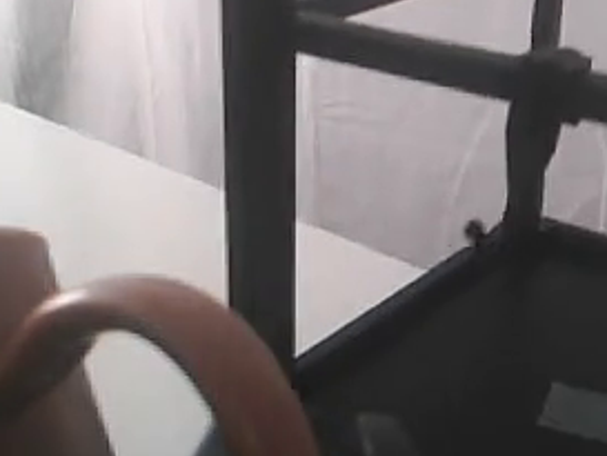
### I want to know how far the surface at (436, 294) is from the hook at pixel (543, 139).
8.5 in.

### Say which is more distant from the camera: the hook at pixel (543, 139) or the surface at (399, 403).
The surface at (399, 403).

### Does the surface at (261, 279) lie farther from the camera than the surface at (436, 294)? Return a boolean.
False

